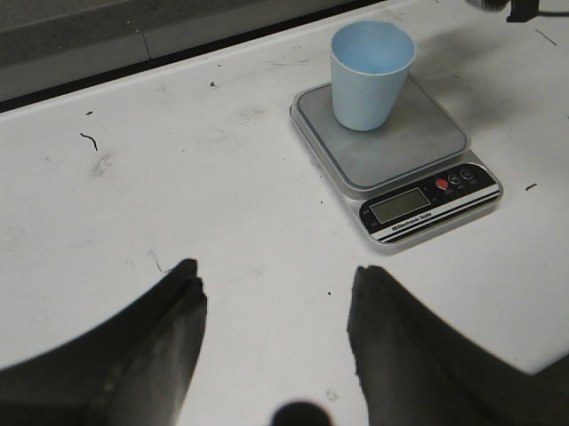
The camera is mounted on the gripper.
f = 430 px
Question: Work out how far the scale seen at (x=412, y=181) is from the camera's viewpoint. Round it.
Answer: 42 centimetres

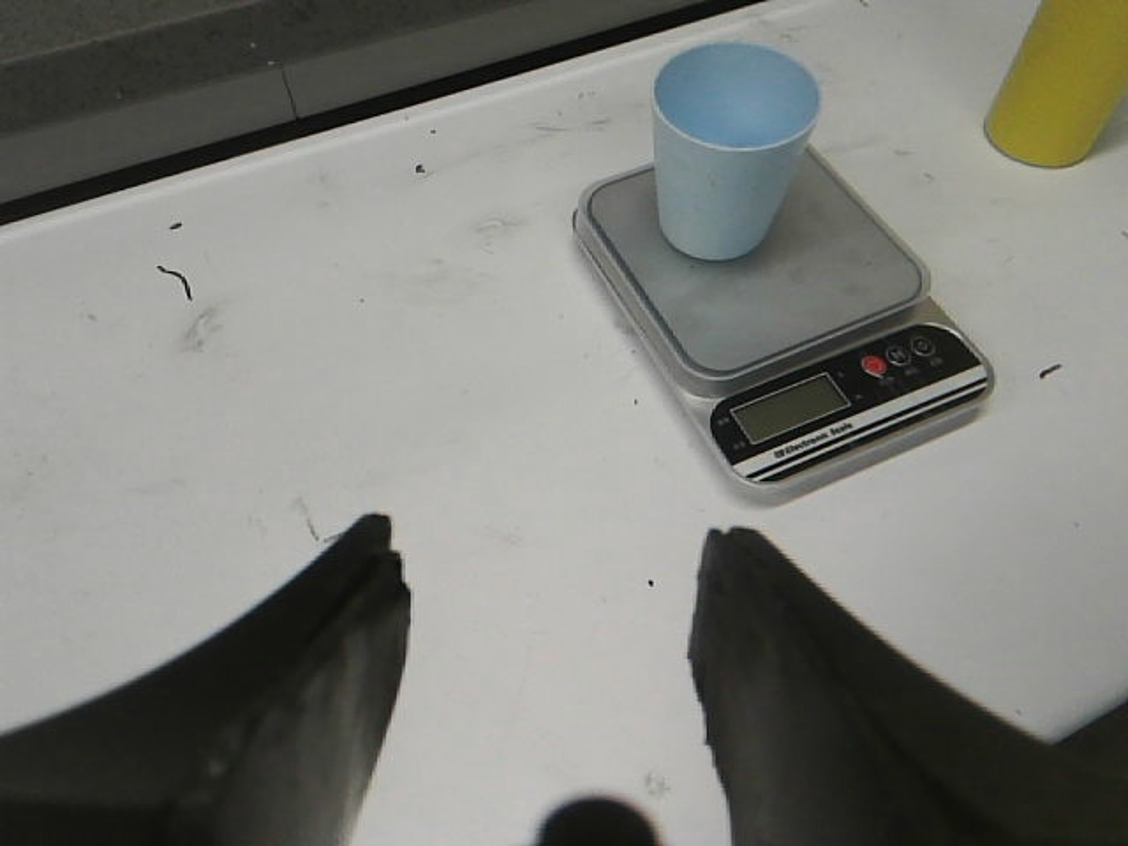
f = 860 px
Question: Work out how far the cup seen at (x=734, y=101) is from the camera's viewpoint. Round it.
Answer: 42 centimetres

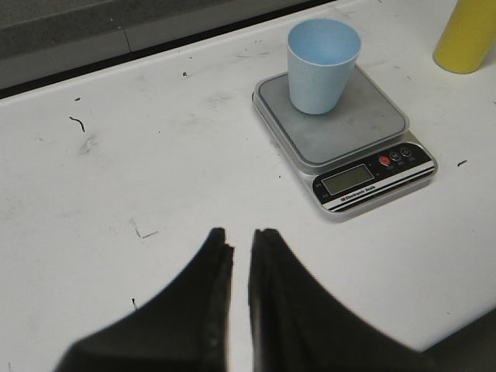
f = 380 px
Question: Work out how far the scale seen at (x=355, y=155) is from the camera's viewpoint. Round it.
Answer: 42 centimetres

